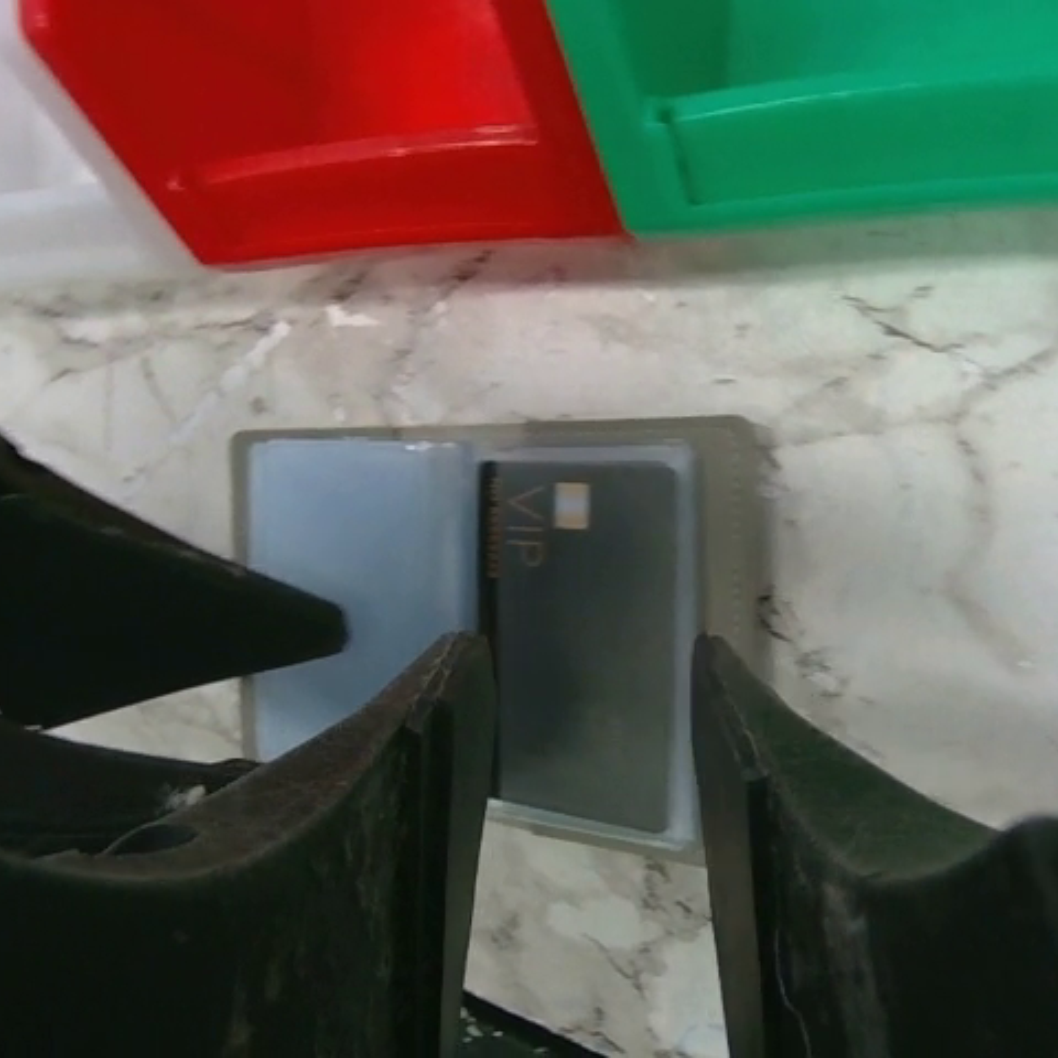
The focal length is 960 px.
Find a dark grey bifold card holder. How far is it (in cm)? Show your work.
Location: (560, 538)
Edges: (498, 427), (510, 821)
Size in pixels = √((510 − 498)² + (821 − 427)²) = 394 px
Actual size ≈ 10.1 cm
Depth = focal length × actual size / size in pixels = 960 × 10.1 / 394 = 24.6 cm
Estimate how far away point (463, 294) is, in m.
0.251
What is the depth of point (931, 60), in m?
0.199
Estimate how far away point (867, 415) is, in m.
0.210
